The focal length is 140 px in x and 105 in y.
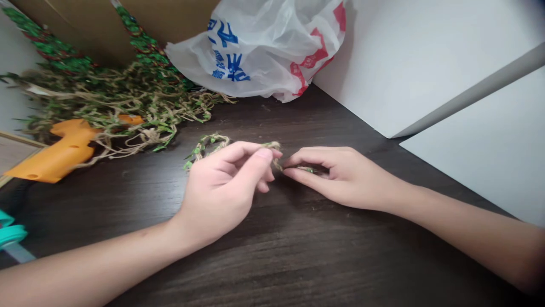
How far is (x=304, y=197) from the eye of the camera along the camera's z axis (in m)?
0.184

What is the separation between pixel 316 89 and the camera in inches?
14.80

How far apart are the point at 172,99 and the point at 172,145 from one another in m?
0.155

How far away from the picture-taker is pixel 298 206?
17.7 cm

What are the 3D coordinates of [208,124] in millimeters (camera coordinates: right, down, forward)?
(-122, -81, 281)

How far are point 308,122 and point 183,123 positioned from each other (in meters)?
0.263

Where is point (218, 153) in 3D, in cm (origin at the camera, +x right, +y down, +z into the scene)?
(-4.5, -0.1, 12.4)

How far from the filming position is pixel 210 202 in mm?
104

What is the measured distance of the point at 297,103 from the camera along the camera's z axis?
0.331 metres

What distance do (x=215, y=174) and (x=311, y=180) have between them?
102 mm

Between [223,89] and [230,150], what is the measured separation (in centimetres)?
26.7

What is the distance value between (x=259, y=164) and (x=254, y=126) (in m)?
0.179

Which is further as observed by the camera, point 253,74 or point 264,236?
point 253,74

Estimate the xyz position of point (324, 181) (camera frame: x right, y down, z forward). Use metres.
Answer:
(0.062, 0.038, 0.145)

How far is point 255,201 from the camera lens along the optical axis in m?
0.183

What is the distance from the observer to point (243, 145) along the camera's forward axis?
13.4cm

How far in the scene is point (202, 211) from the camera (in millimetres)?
104

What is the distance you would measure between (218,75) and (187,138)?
166 mm

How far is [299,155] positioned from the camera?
162 millimetres
